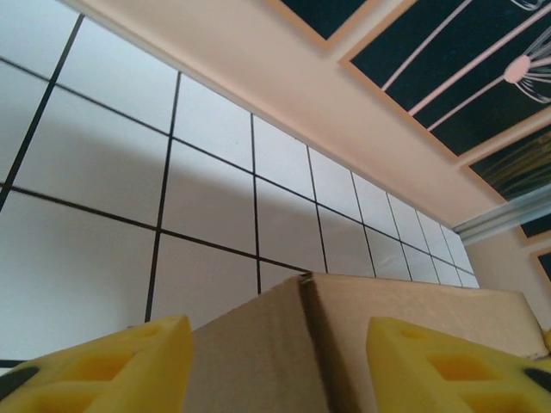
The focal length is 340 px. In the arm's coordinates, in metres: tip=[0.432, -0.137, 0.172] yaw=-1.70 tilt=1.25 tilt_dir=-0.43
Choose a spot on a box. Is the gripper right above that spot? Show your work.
Box: pixel (286, 353)
Where the gripper would land: (87, 406)
Error right in the image ≈ 0.010 m
Error up in the image ≈ -0.002 m
Image right, in the arm's axes = (cos(yaw), sin(yaw)) = (cos(-1.70), sin(-1.70)) = (-0.129, -0.992)
Image up, in the arm's axes = (-sin(yaw), cos(yaw)) = (0.992, -0.129)
Move = error right · image right + error up · image up = 0.010 · (-0.129, -0.992) + (-0.002) · (0.992, -0.129) = (-0.003, -0.010) m
Target = tip + move = (0.432, -0.137) + (-0.003, -0.010) = (0.429, -0.147) m
Length of the move = √((-0.003)² + (-0.010)²) = 0.010 m
Lined up (within 0.02 m)? 0.010 < 0.02, so yes
